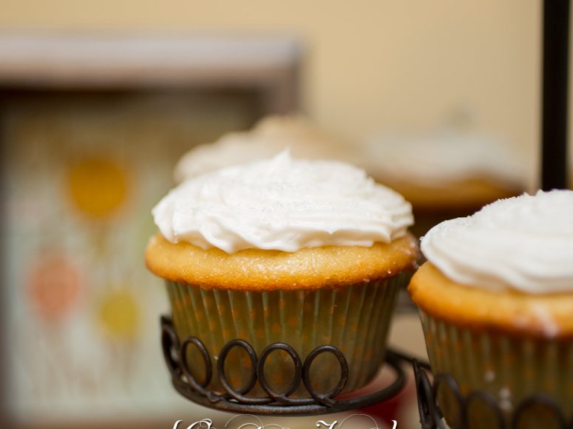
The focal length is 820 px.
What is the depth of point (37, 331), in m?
0.417
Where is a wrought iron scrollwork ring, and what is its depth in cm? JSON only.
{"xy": [261, 377], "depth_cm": 20.0}
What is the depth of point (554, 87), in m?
0.220
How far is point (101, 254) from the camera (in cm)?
42.0
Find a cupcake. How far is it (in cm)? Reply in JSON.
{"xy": [286, 265], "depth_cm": 20.5}
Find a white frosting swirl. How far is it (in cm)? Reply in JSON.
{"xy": [282, 208], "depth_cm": 20.9}
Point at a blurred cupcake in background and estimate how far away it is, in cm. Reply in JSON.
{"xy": [266, 146], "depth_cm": 29.5}
